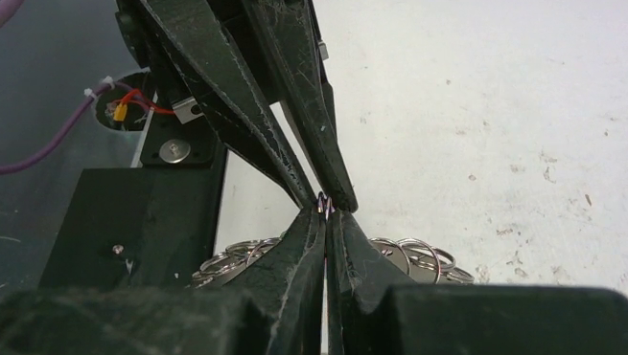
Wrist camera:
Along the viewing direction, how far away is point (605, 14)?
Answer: 55.7 centimeters, roughly.
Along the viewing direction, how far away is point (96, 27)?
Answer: 54.7 centimeters, roughly.
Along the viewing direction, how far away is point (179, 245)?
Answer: 36.4 centimeters, roughly.
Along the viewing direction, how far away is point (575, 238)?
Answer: 35.8 centimeters, roughly.
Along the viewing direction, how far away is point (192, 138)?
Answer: 42.5 centimeters, roughly.
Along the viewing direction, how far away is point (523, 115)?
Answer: 44.7 centimeters, roughly.
